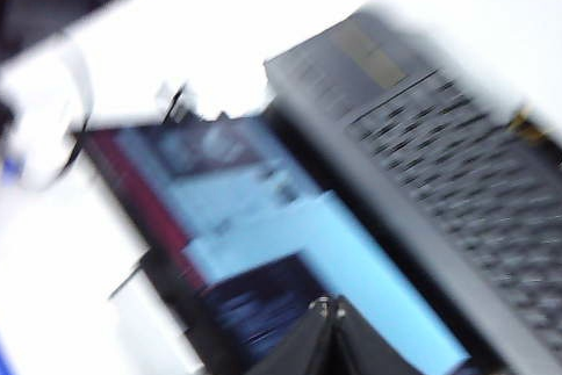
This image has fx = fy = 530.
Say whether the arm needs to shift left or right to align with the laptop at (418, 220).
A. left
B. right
B
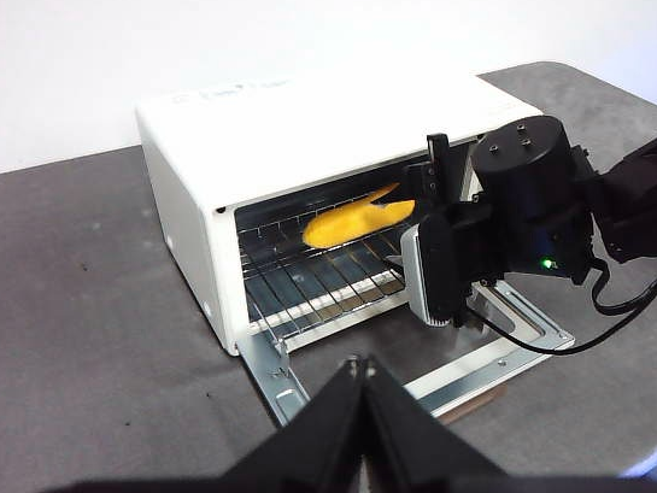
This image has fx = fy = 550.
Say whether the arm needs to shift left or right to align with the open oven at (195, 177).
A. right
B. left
B
